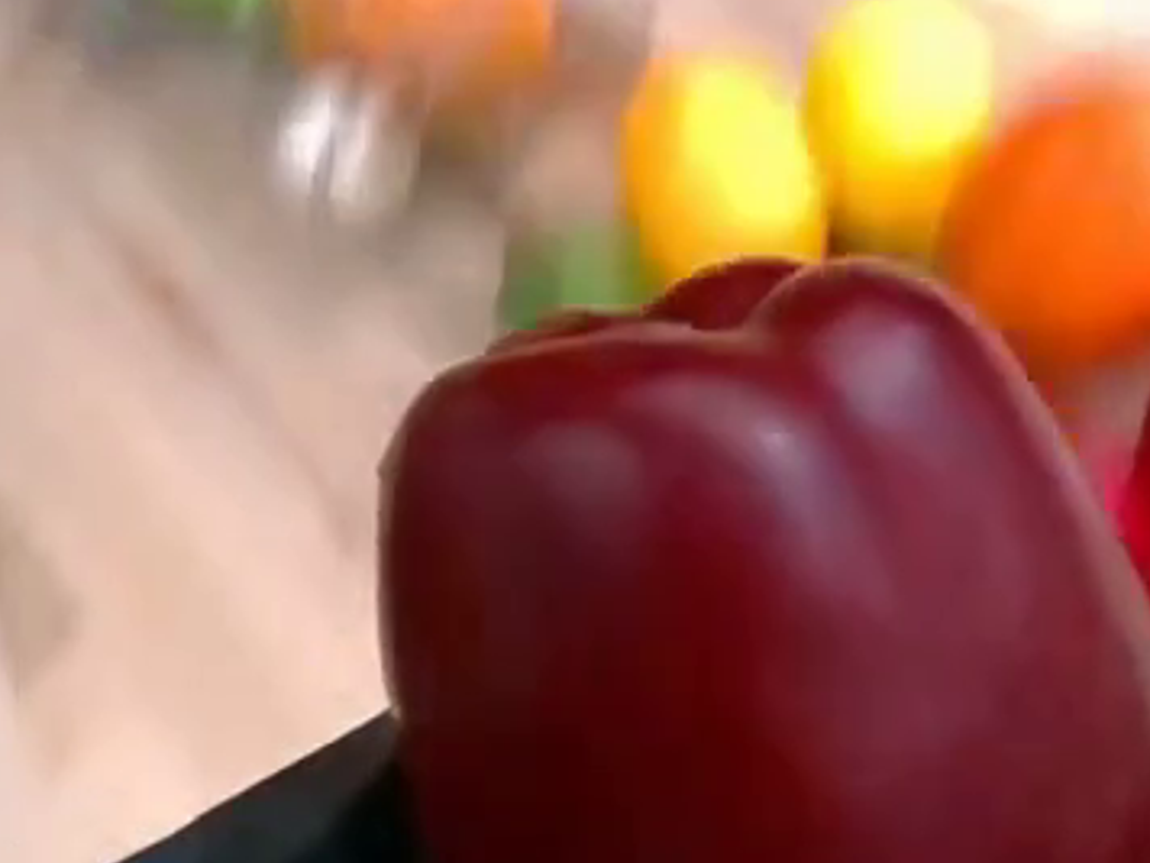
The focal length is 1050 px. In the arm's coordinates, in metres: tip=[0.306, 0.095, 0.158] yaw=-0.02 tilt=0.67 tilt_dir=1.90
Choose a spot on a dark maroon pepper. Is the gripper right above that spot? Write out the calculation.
Dark maroon pepper: pixel (789, 680)
Spot straight below the gripper: (811, 733)
Gap right in the picture ≈ 0.007 m, ignoring height (the point only appears left of the landing spot because of the viewpoint)
Gap up in the picture ≈ -0.002 m
Picture right, in the arm's axes = (cos(yaw), sin(yaw)) = (cos(-0.02), sin(-0.02)) = (1.000, -0.020)
Picture up, in the arm's axes = (-sin(yaw), cos(yaw)) = (0.020, 1.000)
Move = gap right × picture right + gap up × picture up = 0.007 × (1.000, -0.020) + (-0.002) × (0.020, 1.000) = (0.007, -0.002) m
Target = tip + move = (0.306, 0.095) + (0.007, -0.002) = (0.313, 0.093) m
Distance to move = √(0.007² + (-0.002)²) = 0.007 m
Lined up (within 0.02 m)? 0.007 < 0.02, so yes
